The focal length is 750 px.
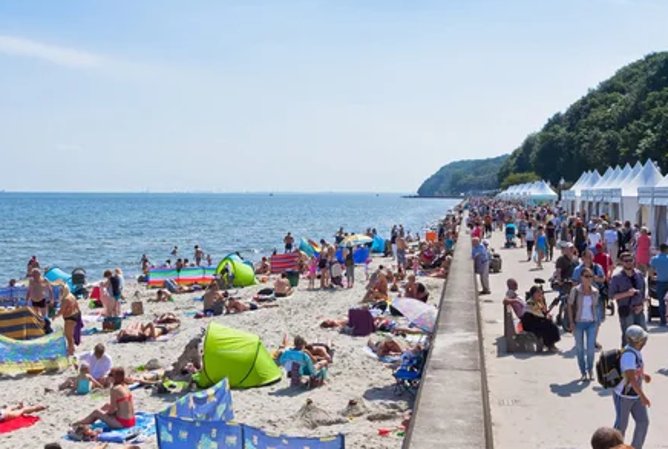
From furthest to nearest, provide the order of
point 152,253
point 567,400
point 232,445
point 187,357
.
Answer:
point 152,253 → point 187,357 → point 567,400 → point 232,445

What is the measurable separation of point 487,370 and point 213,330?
4.52m

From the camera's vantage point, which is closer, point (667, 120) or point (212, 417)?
point (212, 417)

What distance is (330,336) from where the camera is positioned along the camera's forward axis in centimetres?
1639

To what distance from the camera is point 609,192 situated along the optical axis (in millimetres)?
28774

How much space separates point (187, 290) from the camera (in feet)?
90.3

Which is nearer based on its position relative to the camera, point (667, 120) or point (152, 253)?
point (152, 253)

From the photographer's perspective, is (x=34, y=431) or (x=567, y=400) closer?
(x=567, y=400)

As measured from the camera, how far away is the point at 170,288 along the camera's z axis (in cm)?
2736

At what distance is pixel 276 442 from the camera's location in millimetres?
7235

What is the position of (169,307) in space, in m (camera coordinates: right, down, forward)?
(-5.14, 2.58, 23.55)

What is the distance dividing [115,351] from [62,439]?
610 centimetres

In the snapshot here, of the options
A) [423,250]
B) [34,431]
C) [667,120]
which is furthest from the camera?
[667,120]

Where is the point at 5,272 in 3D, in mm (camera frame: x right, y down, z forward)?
(-17908, 2584, 41021)

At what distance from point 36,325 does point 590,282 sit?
1144cm

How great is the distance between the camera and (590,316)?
9643 millimetres

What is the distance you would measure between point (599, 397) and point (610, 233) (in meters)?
12.9

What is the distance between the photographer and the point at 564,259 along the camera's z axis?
1411cm

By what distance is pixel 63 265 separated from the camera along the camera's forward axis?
43842 mm

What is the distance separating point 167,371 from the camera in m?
12.9

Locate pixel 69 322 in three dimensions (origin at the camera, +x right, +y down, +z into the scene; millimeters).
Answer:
(-5327, 1973, 15219)

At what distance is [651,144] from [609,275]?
55545mm

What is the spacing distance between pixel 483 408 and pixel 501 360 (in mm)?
3636
